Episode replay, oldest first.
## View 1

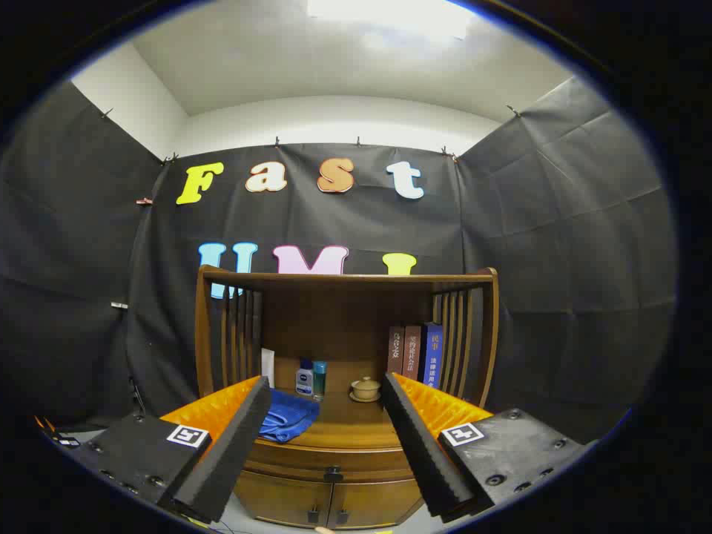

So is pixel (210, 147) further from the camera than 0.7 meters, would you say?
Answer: Yes
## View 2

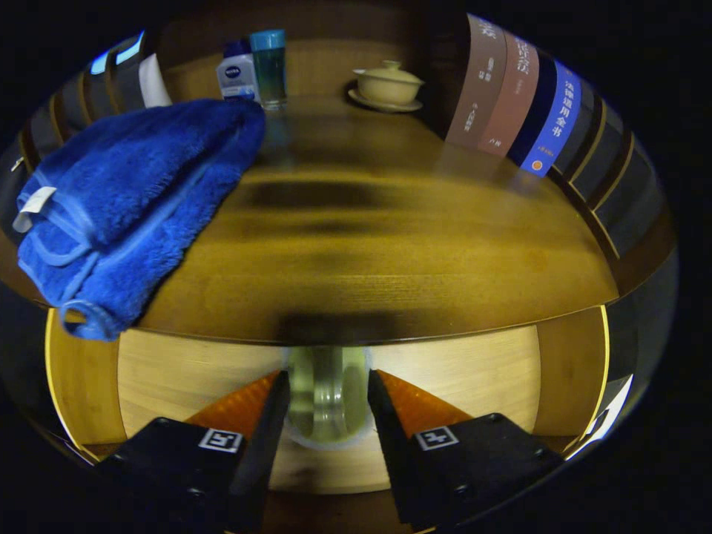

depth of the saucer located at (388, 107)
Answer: I'd say 0.209 meters.
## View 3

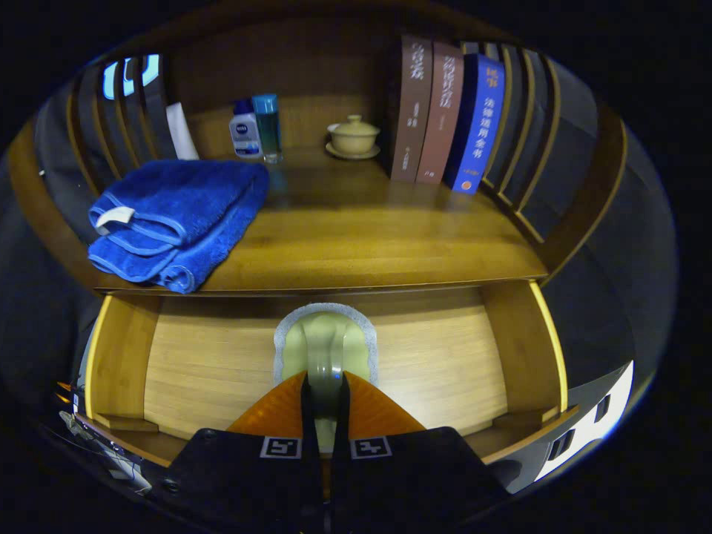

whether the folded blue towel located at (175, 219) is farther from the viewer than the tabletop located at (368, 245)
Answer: No
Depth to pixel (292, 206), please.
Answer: I'd estimate 0.269 meters.
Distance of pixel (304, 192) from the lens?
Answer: About 0.291 meters.
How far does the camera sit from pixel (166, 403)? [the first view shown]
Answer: Pixel (166, 403) sits about 0.850 meters away.
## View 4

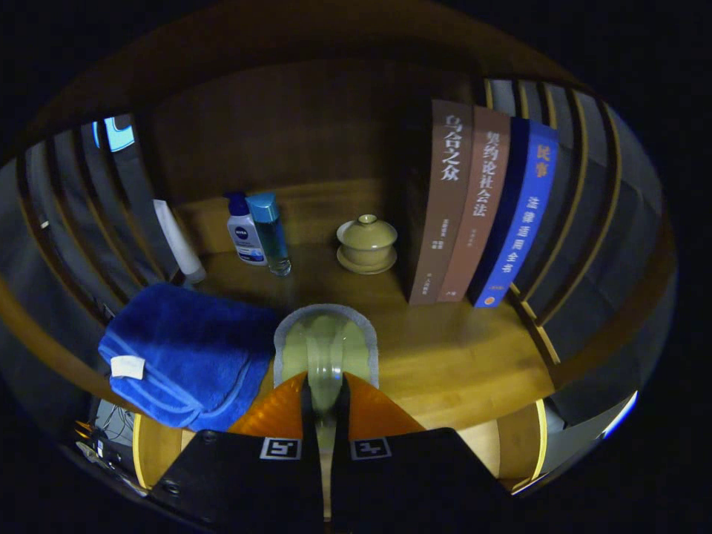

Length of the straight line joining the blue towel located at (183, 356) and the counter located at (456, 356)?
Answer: Looks like 0.284 meters.
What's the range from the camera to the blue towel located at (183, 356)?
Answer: Around 0.170 meters.
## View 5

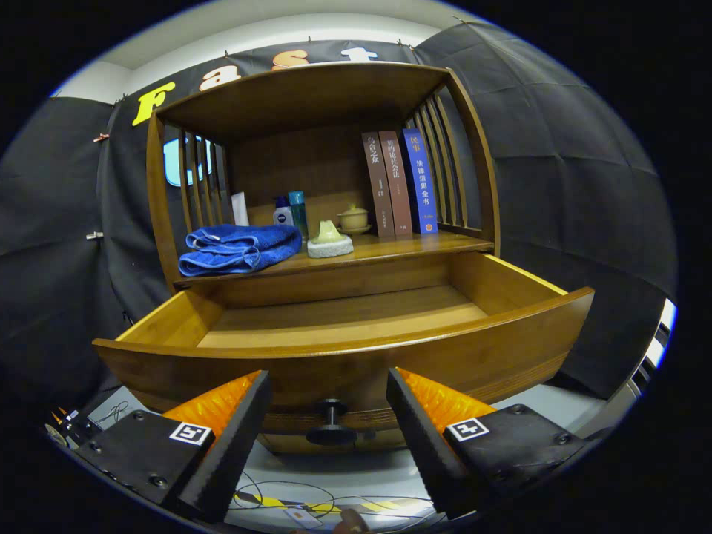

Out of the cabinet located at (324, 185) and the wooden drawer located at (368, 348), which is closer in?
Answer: The wooden drawer is in front.
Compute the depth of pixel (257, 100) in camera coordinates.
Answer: 0.340 meters or so.
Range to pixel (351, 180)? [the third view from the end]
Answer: That's 0.317 meters.
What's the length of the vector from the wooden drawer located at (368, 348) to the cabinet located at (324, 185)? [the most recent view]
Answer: About 0.593 meters apart.
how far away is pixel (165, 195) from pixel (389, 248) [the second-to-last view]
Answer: About 0.387 meters, straight-line.
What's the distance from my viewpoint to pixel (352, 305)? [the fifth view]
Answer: About 0.444 meters.
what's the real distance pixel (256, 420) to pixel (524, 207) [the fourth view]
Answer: Straight line: 0.273 meters.
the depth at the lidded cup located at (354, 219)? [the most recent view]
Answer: Roughly 0.568 meters.
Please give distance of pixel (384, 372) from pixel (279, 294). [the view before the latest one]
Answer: Roughly 0.185 meters.
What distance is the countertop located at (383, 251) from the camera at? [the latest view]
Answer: Roughly 0.374 meters from the viewpoint.
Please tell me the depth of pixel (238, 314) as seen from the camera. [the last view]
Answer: 0.445 meters.
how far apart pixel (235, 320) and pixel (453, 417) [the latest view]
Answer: Around 0.439 meters, point to point.
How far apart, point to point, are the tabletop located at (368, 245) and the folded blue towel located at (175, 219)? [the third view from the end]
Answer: 0.180 meters or so.
